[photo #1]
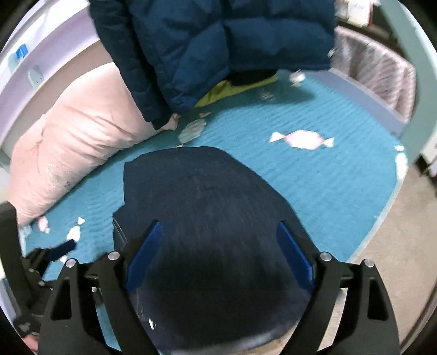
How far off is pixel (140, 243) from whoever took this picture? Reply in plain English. Looks like 8.2 centimeters.
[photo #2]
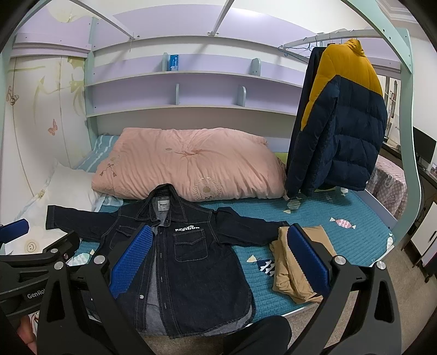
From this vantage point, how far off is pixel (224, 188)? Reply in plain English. Approximately 75.0 centimeters.
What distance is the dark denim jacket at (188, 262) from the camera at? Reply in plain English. Depth: 50.8 centimeters.
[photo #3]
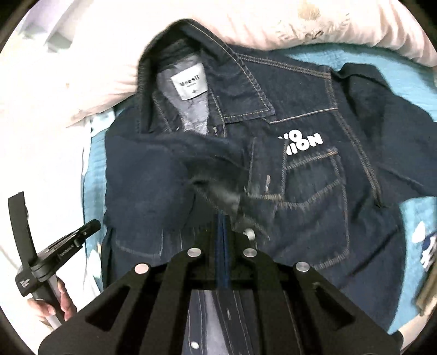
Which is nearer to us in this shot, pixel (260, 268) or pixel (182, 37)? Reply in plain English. Pixel (260, 268).
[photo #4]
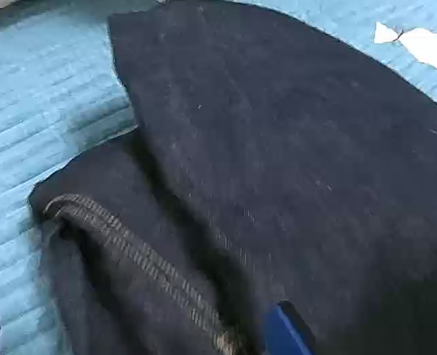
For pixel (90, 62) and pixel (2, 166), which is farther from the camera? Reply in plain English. pixel (90, 62)
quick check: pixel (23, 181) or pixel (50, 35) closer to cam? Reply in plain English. Pretty sure it's pixel (23, 181).
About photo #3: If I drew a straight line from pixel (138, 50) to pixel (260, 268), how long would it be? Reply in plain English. I get 30.0 centimeters.
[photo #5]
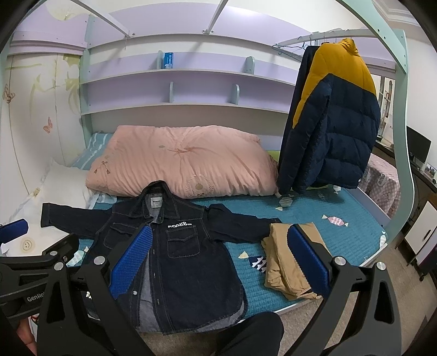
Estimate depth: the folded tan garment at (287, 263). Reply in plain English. 38.4 centimeters.
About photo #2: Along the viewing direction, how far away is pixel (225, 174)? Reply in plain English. Approximately 74.4 centimeters.
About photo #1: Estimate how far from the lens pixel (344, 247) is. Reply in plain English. The camera is 16.6 centimeters from pixel (344, 247).
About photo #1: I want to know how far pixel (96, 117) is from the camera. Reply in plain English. About 32.1 centimeters from the camera.
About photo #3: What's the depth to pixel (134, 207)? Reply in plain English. Roughly 25.1 centimeters.
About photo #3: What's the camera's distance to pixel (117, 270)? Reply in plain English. About 26.5 centimeters.
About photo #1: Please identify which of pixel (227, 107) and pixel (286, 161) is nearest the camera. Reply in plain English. Going with pixel (286, 161).
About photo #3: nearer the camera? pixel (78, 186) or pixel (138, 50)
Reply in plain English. Pixel (138, 50) is closer to the camera.
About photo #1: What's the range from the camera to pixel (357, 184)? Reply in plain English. It's roughly 20.4 centimeters from the lens.
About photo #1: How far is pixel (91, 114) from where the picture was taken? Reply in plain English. About 31.5 centimeters from the camera.
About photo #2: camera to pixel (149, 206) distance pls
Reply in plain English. Depth: 69.9 centimeters.
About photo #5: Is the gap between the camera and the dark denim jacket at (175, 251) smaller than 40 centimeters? no
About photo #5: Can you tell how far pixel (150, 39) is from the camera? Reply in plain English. Estimated at 107.6 centimeters.
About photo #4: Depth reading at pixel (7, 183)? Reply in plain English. It's about 21.0 centimeters away.
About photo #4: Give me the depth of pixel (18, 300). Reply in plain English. The camera is 17.9 centimeters from pixel (18, 300).
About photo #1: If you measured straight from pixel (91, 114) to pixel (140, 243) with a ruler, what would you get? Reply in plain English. 40.7 centimeters or so.
